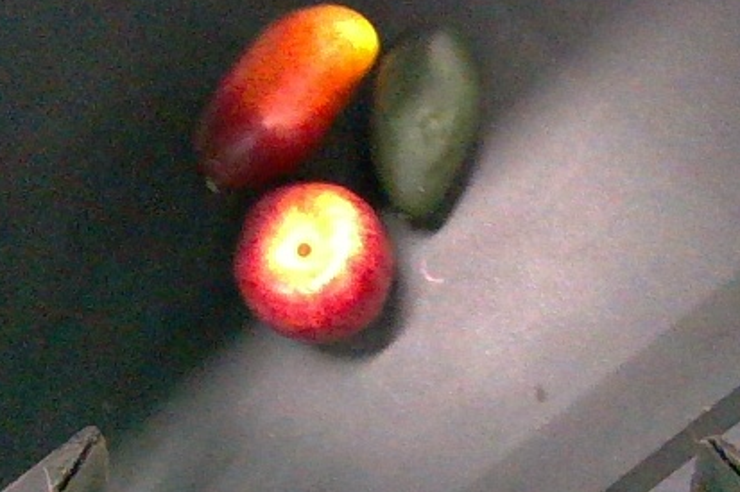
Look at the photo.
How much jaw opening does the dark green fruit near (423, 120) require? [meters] 0.056 m
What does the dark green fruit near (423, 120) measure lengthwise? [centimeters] 10.1 cm
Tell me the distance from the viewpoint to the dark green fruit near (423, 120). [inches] 14.0 in
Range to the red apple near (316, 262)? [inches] 12.9 in
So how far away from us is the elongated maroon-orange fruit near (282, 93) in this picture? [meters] 0.372 m
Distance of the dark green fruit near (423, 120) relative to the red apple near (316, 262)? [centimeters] 9.4 cm
